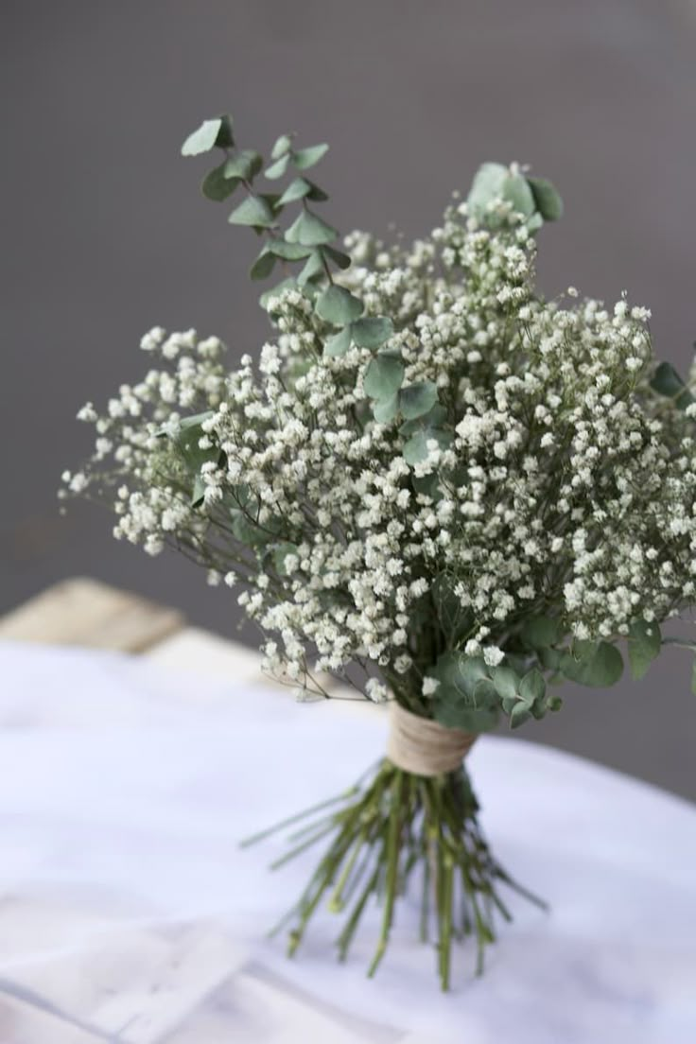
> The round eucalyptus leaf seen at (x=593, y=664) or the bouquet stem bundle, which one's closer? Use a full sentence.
Of the bouquet stem bundle and the round eucalyptus leaf seen at (x=593, y=664), the shallower in depth is the round eucalyptus leaf.
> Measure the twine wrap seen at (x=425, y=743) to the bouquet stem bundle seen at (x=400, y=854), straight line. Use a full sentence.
Measured in 3D, the distance from the twine wrap seen at (x=425, y=743) to the bouquet stem bundle seen at (x=400, y=854) is 7.8 centimeters.
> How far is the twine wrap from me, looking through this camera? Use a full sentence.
Measured from the camera, the twine wrap is 99.2 centimeters away.
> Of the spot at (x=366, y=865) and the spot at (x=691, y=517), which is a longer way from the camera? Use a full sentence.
Measured from the camera, the farther of the spot at (x=366, y=865) and the spot at (x=691, y=517) is the spot at (x=366, y=865).
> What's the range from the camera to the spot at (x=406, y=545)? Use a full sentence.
The range from the camera to the spot at (x=406, y=545) is 87.6 centimeters.
